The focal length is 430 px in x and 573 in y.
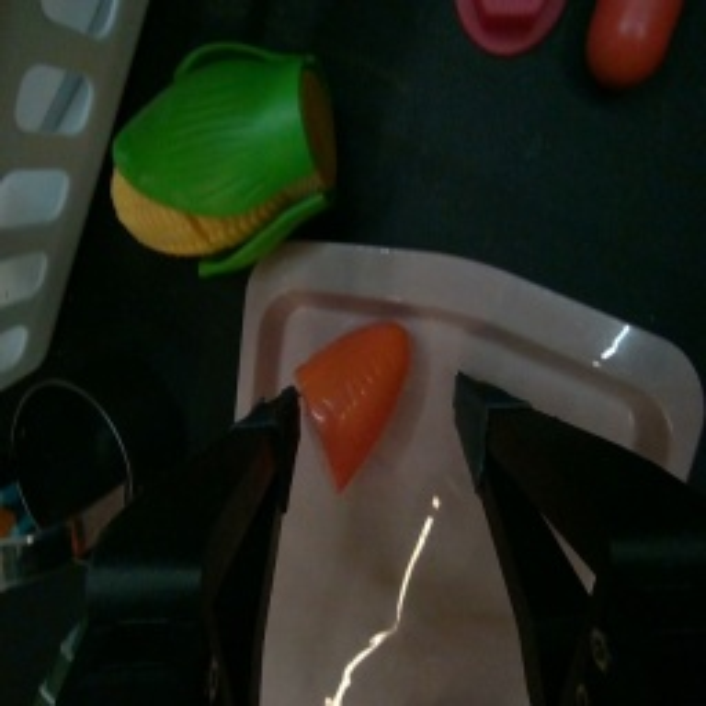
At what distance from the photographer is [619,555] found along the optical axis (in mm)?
70

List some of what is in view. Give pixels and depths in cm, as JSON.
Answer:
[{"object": "pink cutting board", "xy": [470, 597], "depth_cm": 16.9}]

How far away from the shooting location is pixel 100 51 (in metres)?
0.139

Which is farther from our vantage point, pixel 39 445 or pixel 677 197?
pixel 39 445

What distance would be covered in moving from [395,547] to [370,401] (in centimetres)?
5.6

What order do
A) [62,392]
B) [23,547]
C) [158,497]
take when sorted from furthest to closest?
[62,392]
[23,547]
[158,497]

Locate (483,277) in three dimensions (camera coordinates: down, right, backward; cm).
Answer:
(-1.8, 4.1, -13.7)

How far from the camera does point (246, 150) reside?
118 millimetres

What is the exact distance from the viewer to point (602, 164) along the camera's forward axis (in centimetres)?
13.3

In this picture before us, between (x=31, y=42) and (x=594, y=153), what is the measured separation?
16.4 centimetres

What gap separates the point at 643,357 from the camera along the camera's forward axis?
13.0 cm

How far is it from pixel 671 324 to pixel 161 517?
15.0 cm

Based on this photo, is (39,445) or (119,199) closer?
(119,199)

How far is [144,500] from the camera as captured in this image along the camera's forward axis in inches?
3.23

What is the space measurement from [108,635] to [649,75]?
16.9cm

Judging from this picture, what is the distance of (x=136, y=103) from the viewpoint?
16.9cm

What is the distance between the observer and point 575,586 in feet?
0.343

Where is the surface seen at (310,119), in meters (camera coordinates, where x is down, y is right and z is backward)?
(-0.048, -0.013, -0.120)
